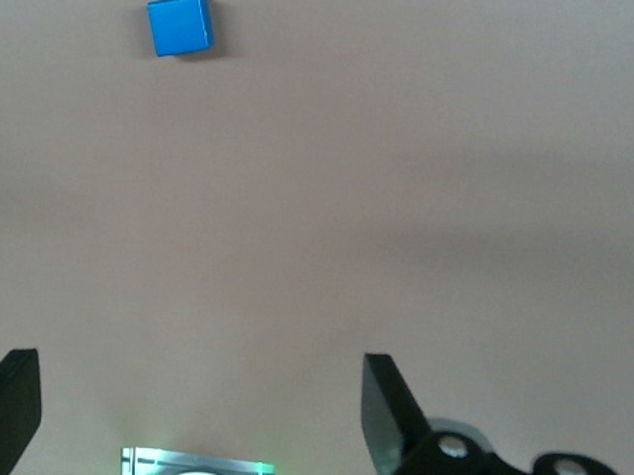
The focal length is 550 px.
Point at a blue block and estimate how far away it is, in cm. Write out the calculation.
Pixel: (180, 20)
Endpoints: (152, 30), (210, 20)
Size in the image = √((210 - 152)² + (30 - 20)²) = 59 px
True size ≈ 5.4 cm
Distance = focal length × true size / size in the image = 550 × 5.4 / 59 = 50.3 cm
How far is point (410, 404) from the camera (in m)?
0.121
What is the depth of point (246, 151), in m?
0.578
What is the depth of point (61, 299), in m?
0.641
